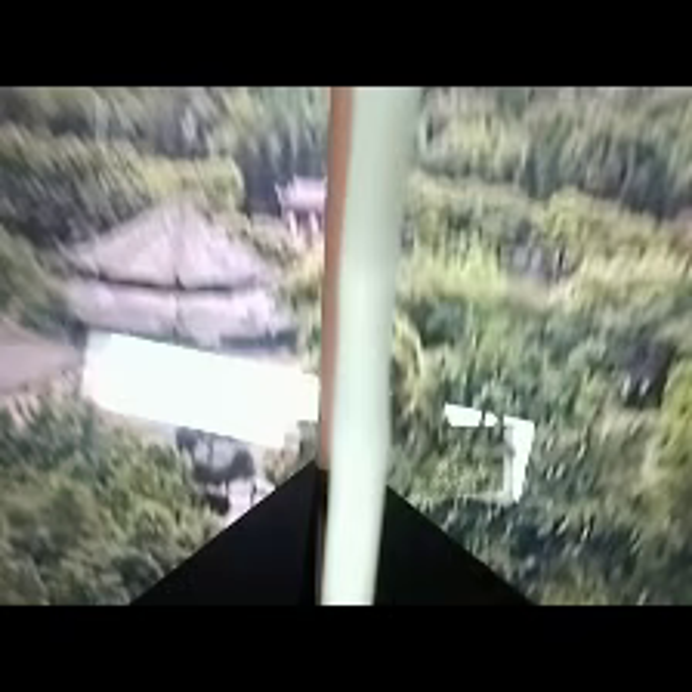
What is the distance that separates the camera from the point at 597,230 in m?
0.197

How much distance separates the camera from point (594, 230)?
19.7 cm

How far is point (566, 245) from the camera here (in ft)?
0.653

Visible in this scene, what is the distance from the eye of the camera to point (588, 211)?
197 mm

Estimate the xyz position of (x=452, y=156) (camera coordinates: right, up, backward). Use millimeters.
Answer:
(35, 54, -199)

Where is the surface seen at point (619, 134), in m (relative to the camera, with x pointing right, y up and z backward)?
(0.077, 0.058, -0.193)

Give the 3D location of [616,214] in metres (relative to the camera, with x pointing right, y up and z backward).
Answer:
(0.078, 0.038, -0.196)

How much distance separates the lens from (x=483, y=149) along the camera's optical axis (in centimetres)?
19.8

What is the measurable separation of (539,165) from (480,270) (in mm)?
31

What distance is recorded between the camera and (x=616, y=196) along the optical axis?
0.641ft

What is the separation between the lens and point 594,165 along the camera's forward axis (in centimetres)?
19.5

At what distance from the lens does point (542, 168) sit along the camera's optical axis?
0.646 feet

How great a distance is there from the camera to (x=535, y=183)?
198mm
